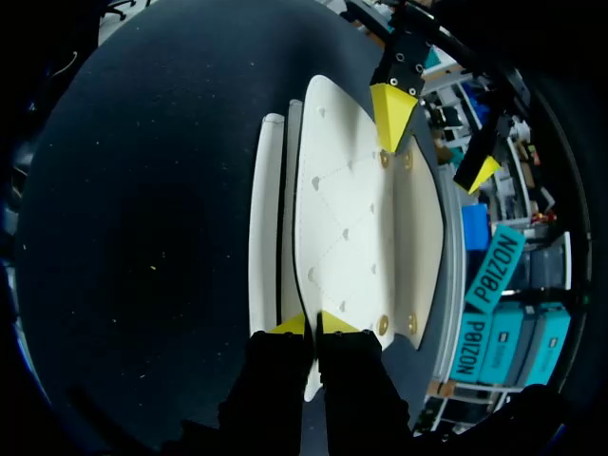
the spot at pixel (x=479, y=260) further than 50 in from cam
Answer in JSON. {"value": false}
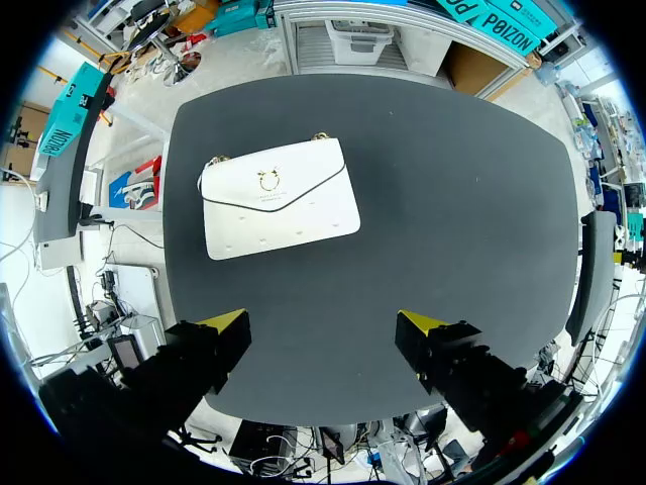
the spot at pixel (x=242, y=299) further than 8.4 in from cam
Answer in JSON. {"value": true}
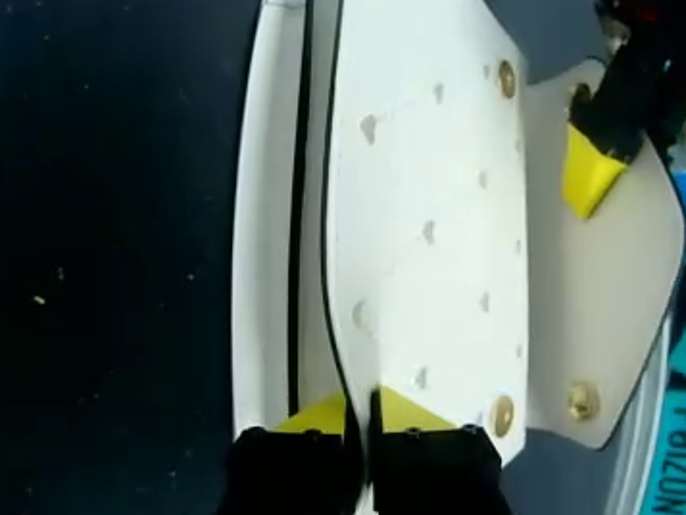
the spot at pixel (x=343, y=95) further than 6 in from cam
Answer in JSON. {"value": false}
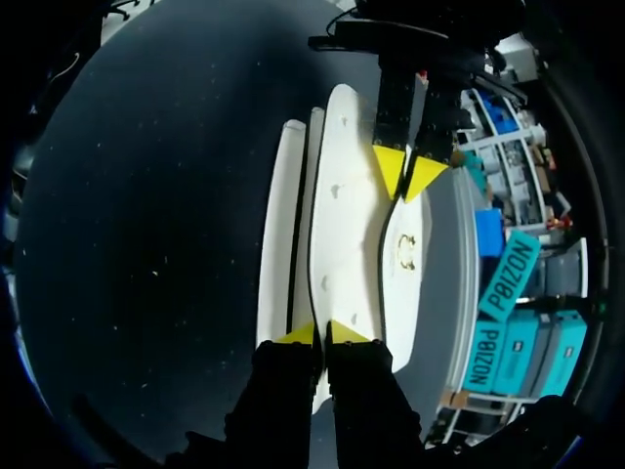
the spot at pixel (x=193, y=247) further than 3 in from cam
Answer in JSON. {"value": true}
